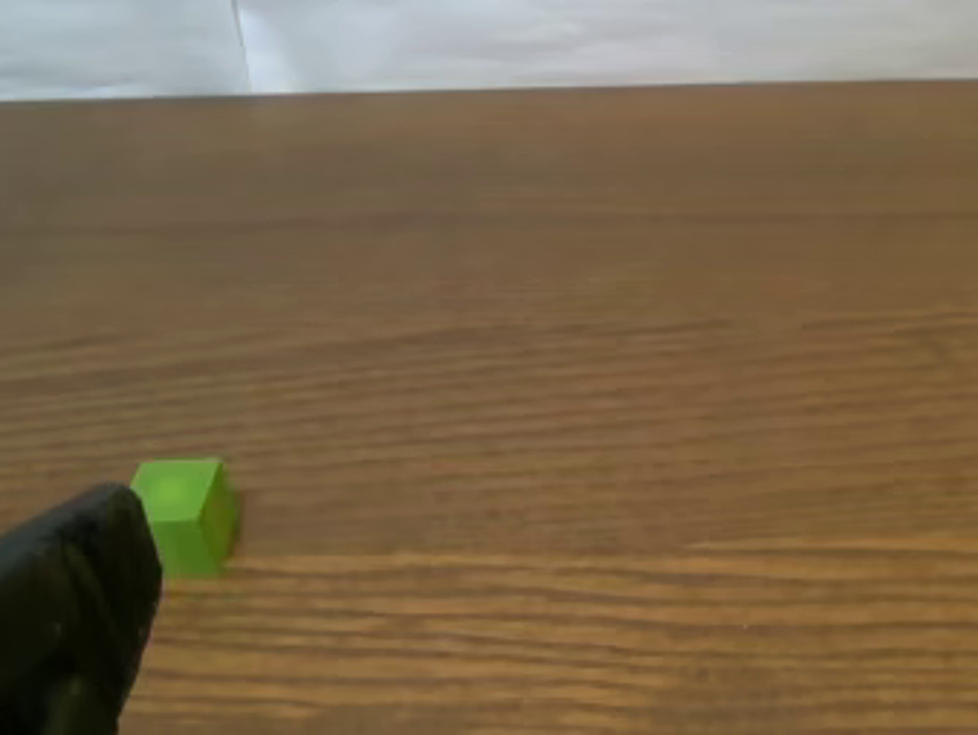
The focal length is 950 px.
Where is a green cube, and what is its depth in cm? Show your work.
Location: (186, 510)
Endpoints: (174, 460), (207, 577)
Apparent span = √((207 - 174)² + (577 - 460)²) = 122 px
True span ≈ 3.9 cm
Depth = focal length · true span / apparent span = 950 · 3.9 / 122 = 30.4 cm
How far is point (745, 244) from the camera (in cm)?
46.9
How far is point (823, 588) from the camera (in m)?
0.296
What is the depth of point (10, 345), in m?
0.410
